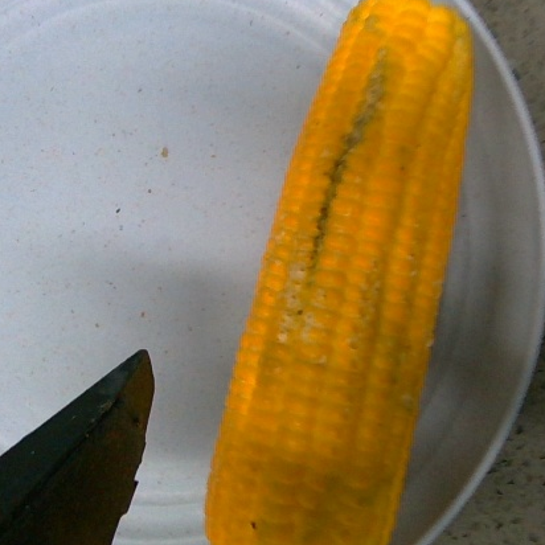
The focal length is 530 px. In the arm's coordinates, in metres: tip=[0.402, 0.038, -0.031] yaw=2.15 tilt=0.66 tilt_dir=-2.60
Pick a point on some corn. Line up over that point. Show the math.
Corn: pixel (306, 483)
Going straight down, the gripper lands at: (349, 357)
Offset right in the picture ≈ -0.009 m
Offset up in the picture ≈ -0.028 m
Picture right, in the arm's axes = (cos(yaw), sin(yaw)) = (cos(2.15), sin(2.15)) = (-0.547, 0.837)
Picture up, in the arm's axes = (-sin(yaw), cos(yaw)) = (-0.837, -0.547)
Move = offset right × picture right + offset up × picture up = -0.009 × (-0.547, 0.837) + (-0.028) × (-0.837, -0.547) = (0.028, 0.008) m
New position = tip + move = (0.402, 0.038) + (0.028, 0.008) = (0.430, 0.046) m
Distance to move = √(0.028² + 0.008²) = 0.029 m
Already lined up (within 0.02 m)? 0.029 ≥ 0.02, so no
